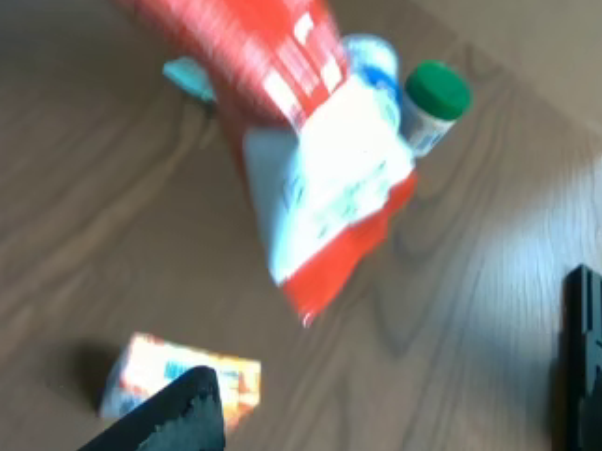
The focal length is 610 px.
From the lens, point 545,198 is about 0.712 m away.
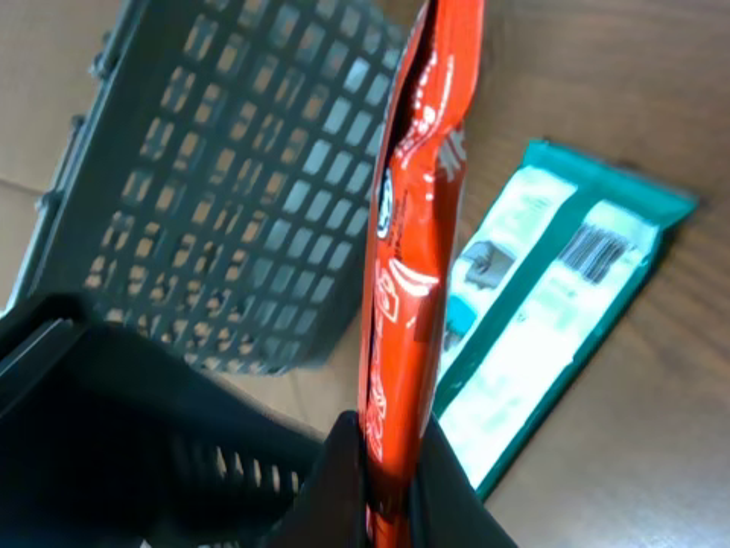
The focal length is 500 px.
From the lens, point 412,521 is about 0.065 m away.
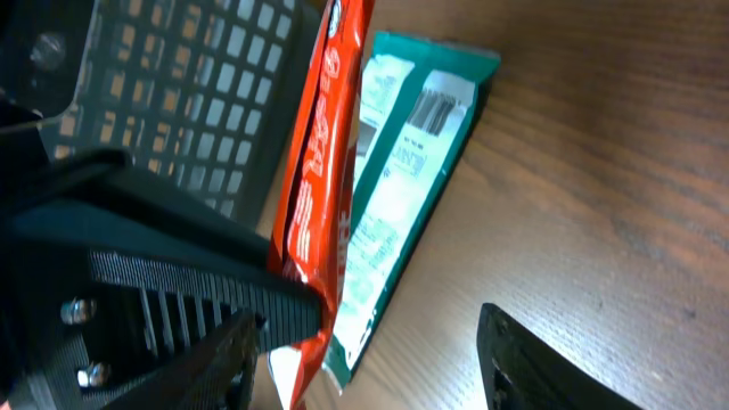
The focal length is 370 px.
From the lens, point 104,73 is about 0.297 m away.
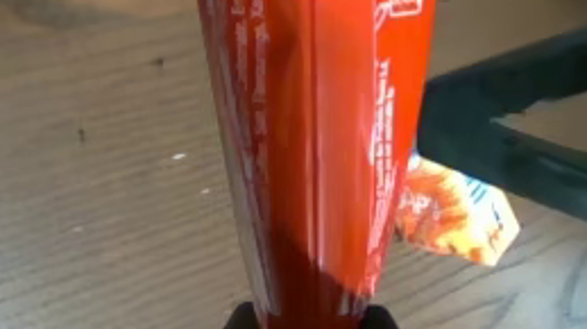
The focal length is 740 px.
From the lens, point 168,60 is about 0.268 m away.
